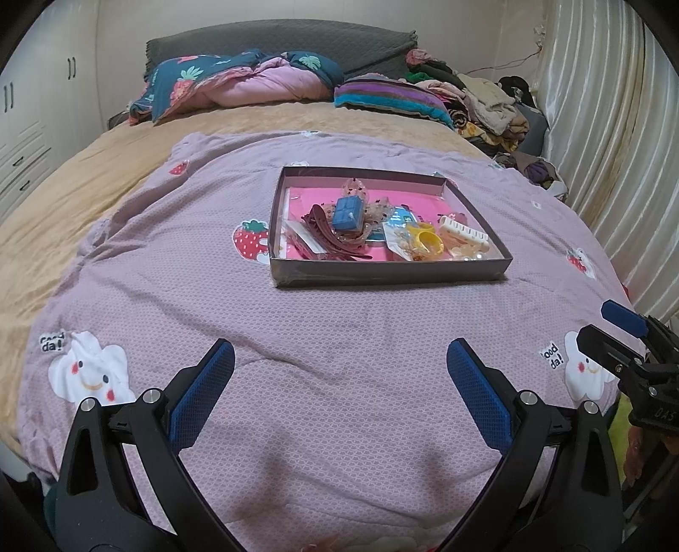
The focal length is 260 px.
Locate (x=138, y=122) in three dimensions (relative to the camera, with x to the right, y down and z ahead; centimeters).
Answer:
(-110.3, -81.8, 94.7)

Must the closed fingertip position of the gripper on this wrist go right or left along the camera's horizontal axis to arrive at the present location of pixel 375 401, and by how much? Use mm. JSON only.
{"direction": "right", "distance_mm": 30}

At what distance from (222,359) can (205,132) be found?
2.858 feet

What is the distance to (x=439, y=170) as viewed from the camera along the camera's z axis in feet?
1.816

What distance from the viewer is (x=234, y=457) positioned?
0.144 metres

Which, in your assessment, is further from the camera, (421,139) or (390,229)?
(421,139)

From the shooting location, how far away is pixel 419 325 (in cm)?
24.9

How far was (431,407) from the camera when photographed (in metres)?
0.188

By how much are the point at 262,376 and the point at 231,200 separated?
276 mm

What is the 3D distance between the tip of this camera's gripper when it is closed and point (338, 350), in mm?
98

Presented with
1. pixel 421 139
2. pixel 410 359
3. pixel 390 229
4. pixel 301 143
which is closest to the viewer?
pixel 410 359

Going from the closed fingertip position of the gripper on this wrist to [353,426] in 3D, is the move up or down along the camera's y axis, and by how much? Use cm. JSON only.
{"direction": "down", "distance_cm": 8.4}

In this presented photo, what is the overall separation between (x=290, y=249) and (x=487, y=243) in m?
0.255

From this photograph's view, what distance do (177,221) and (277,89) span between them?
1.054 m

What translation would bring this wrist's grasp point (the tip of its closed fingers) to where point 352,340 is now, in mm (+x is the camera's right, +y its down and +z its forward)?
(12, 28, 100)

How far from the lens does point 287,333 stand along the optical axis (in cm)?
22.6

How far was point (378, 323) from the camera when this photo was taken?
24.7 cm

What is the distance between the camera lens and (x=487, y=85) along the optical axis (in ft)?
4.568

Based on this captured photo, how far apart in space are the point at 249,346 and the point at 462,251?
27.6cm

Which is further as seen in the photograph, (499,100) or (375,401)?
(499,100)

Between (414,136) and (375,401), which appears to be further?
(414,136)

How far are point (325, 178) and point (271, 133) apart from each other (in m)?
0.294

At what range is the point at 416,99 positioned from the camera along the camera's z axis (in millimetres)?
1039

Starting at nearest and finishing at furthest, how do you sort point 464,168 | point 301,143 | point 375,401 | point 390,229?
point 375,401 < point 390,229 < point 301,143 < point 464,168

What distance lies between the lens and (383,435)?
170mm

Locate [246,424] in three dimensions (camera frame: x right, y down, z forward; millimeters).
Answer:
(-69, 114, 162)

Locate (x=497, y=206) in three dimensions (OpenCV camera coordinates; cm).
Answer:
(32.8, -13.4, 46.0)
